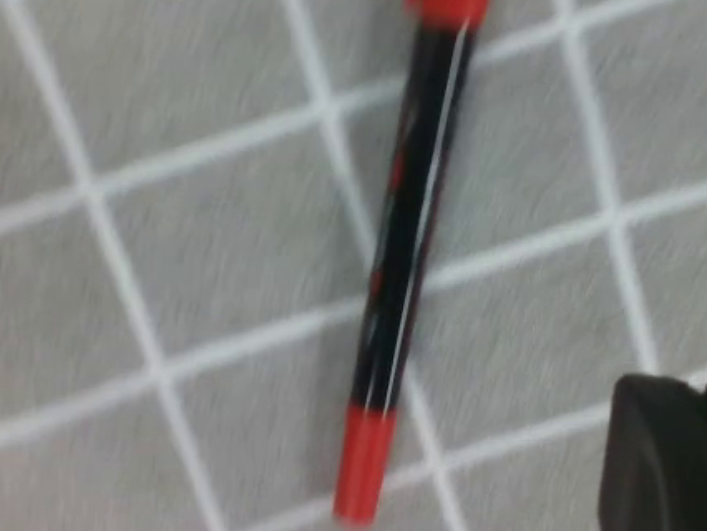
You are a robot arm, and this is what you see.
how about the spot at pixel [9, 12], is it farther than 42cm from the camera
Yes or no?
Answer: No
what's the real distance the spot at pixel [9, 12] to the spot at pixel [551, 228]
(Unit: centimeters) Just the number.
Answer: 11.3
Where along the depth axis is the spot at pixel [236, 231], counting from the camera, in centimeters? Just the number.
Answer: 20.0
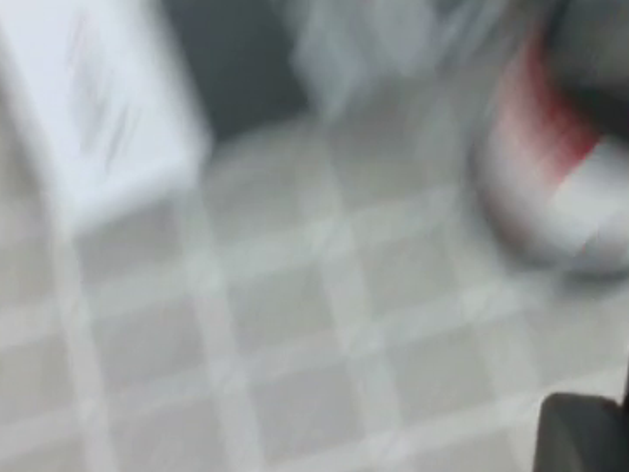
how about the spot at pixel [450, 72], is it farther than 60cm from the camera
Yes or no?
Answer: No
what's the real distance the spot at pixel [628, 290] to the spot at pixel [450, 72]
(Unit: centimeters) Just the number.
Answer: 11.6
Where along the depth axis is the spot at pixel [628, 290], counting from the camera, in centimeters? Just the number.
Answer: 40.0
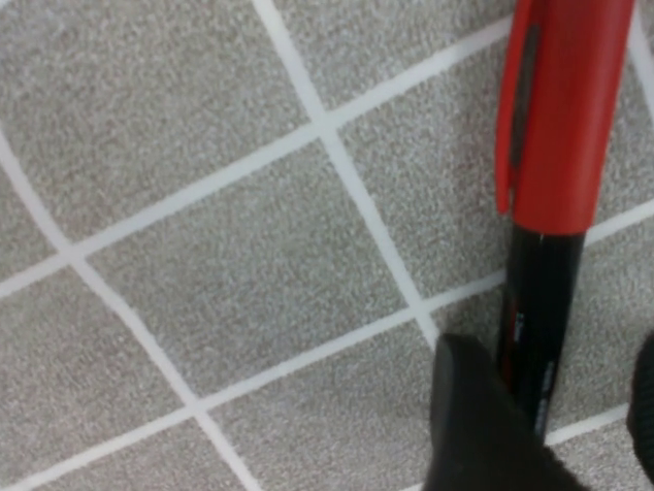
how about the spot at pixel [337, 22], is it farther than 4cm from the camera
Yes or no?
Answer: Yes
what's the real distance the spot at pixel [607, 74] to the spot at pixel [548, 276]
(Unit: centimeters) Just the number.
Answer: 3.2
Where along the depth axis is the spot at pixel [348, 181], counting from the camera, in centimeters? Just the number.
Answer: 10.6
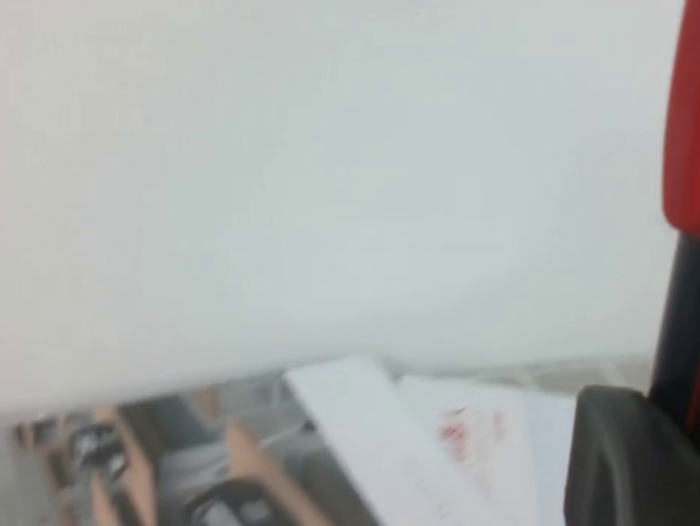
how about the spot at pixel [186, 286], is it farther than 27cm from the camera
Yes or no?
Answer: Yes
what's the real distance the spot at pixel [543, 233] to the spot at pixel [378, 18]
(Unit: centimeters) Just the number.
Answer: 14.6
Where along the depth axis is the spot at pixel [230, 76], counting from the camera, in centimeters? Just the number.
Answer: 37.0
